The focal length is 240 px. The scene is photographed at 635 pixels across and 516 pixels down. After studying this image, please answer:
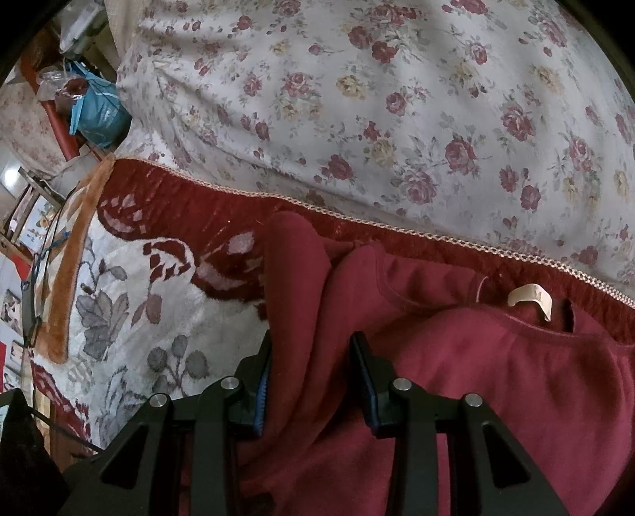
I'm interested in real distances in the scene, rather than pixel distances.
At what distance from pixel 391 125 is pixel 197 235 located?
262mm

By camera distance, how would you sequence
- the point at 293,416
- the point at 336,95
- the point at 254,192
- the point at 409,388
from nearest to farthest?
the point at 409,388 → the point at 293,416 → the point at 336,95 → the point at 254,192

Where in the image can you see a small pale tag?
[534, 291]

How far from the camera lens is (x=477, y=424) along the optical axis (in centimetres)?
5.2

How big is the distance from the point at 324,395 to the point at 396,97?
20.9cm

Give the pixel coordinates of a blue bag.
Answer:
[95, 115]

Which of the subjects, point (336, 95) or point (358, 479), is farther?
point (336, 95)

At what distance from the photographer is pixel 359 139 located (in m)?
0.186

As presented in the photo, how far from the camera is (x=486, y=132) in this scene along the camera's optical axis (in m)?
0.125

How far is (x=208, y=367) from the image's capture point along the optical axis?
0.177 m

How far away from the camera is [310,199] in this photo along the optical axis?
0.263m

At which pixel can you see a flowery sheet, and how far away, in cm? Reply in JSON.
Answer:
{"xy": [397, 119], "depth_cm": 15.8}

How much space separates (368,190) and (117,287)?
374 millimetres

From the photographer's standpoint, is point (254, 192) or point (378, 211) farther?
point (254, 192)

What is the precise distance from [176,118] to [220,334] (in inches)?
13.36

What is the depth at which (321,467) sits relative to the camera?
92 mm

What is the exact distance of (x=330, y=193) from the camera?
242 millimetres

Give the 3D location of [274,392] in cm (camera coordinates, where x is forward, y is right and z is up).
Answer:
(9.0, -1.6, -4.9)

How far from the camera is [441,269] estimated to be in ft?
0.542

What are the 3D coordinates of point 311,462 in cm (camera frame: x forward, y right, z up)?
(9.2, -0.1, -9.2)

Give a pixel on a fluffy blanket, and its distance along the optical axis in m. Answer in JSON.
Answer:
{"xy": [167, 310], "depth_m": 0.230}
